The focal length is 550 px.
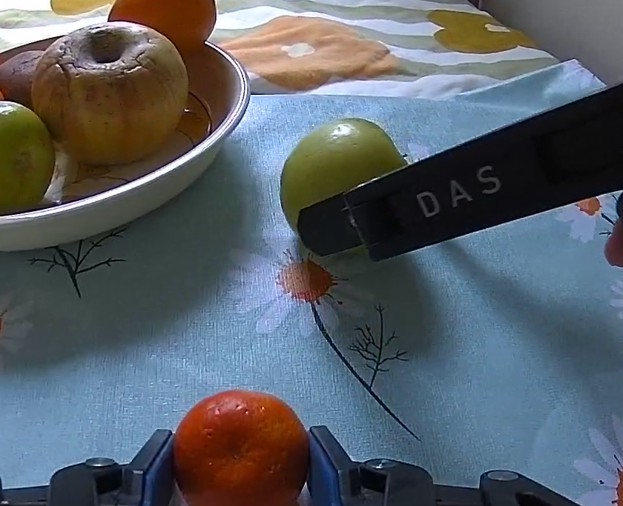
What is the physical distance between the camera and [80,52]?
22.1cm

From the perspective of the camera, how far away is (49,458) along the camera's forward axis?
0.154 m

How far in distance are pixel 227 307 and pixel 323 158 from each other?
0.223 feet

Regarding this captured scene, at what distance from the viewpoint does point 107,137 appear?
224 mm

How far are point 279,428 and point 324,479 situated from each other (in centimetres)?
2.1

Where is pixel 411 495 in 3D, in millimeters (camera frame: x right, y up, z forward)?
(19, -42, 90)

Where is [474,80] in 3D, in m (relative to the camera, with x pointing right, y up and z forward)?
(0.235, 0.249, 0.742)

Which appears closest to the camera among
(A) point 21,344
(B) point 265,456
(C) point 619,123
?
(C) point 619,123

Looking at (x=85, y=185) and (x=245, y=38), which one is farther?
(x=245, y=38)

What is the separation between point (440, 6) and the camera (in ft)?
3.513

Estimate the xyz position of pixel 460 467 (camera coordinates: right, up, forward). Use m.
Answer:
(0.051, -0.069, 0.167)

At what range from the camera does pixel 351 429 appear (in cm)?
17.5

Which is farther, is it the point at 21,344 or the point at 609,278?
the point at 609,278

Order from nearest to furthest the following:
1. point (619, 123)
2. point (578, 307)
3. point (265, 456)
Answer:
point (619, 123)
point (265, 456)
point (578, 307)

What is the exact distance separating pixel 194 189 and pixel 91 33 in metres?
0.091

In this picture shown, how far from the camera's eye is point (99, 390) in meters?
0.175

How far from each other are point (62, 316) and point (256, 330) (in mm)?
75

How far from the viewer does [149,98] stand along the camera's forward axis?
225 millimetres

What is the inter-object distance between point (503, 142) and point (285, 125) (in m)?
0.211

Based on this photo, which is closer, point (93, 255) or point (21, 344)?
point (21, 344)

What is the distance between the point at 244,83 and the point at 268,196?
0.195 ft

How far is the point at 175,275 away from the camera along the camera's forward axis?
217mm

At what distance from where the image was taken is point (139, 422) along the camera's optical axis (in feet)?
0.551
